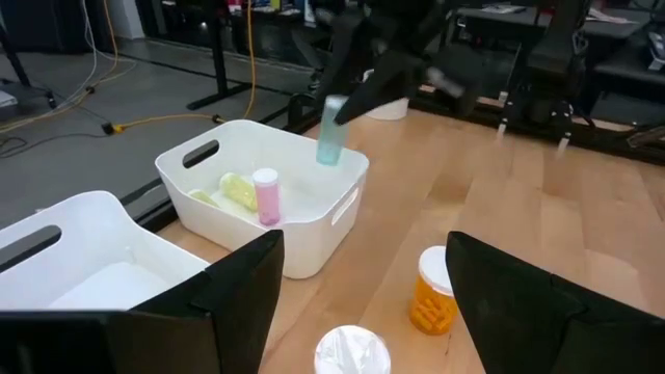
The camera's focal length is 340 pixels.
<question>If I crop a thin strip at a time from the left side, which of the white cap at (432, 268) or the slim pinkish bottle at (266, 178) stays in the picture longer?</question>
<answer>the white cap</answer>
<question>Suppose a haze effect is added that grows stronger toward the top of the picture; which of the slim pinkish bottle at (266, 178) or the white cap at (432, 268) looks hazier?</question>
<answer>the slim pinkish bottle</answer>
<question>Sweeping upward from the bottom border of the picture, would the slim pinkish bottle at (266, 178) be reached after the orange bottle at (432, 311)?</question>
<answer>yes</answer>
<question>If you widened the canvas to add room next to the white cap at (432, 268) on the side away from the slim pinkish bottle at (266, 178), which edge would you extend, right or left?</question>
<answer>right</answer>
